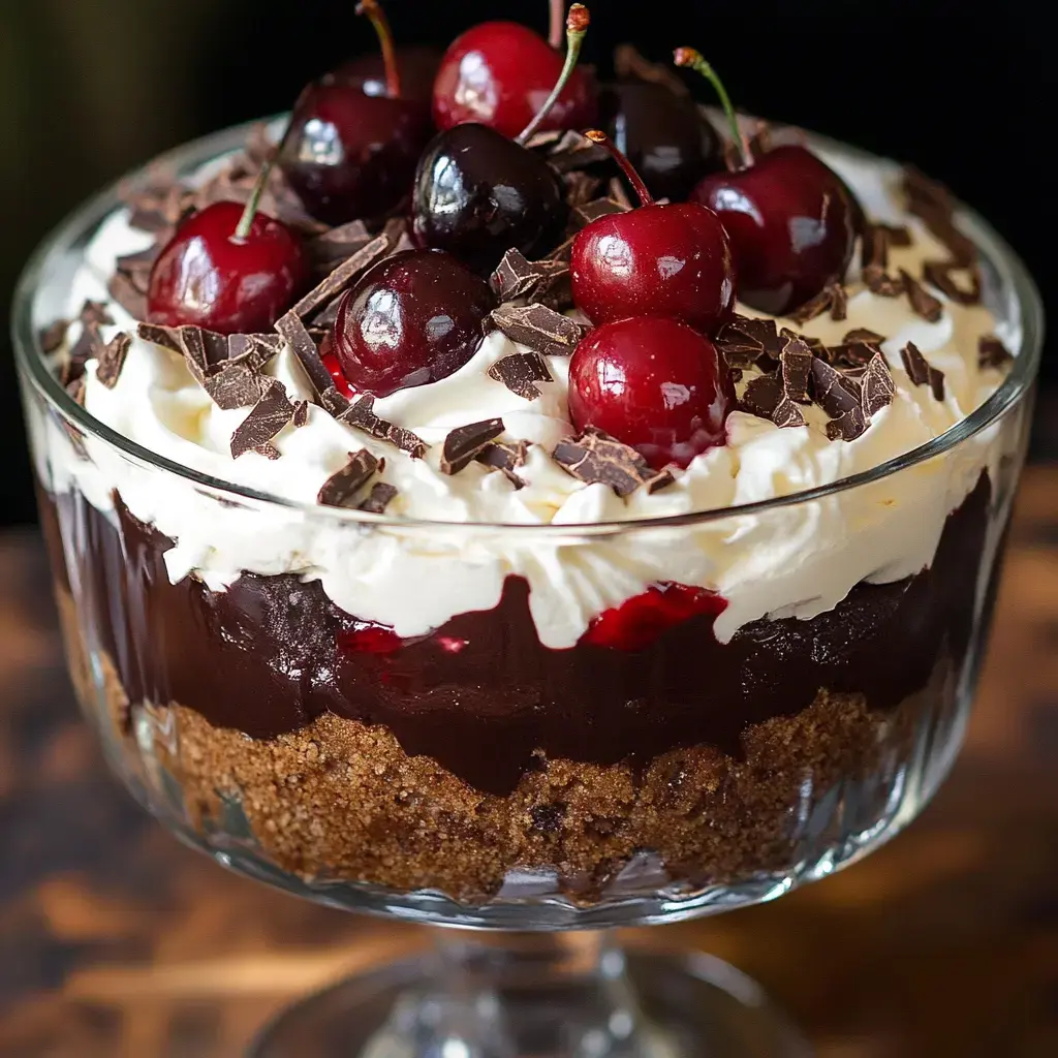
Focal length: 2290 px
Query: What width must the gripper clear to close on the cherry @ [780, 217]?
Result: 0.020m.
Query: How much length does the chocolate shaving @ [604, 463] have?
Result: 0.016m.
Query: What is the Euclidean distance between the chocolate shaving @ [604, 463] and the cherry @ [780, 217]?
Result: 0.069m.
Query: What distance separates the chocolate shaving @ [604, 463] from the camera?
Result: 0.317m.
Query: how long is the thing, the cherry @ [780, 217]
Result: 0.045m.
